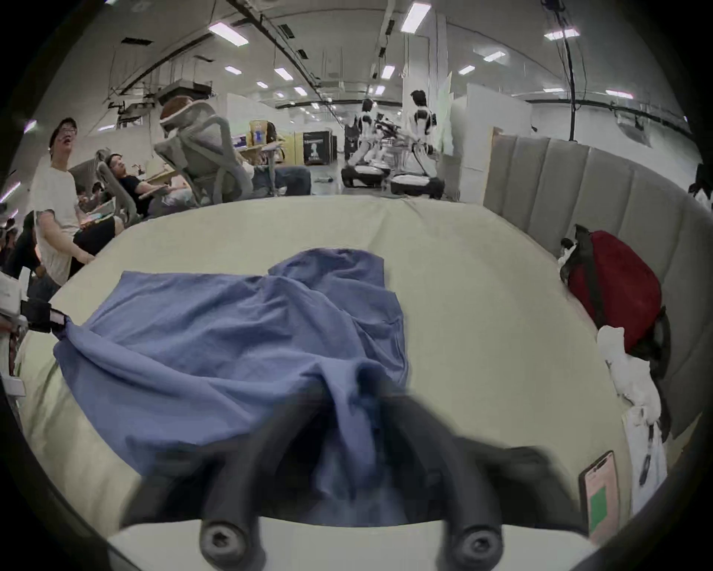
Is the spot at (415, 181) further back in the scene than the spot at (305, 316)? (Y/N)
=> Y
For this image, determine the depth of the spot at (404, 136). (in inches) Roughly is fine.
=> 84 inches
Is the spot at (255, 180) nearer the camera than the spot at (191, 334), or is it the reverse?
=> the spot at (191, 334)
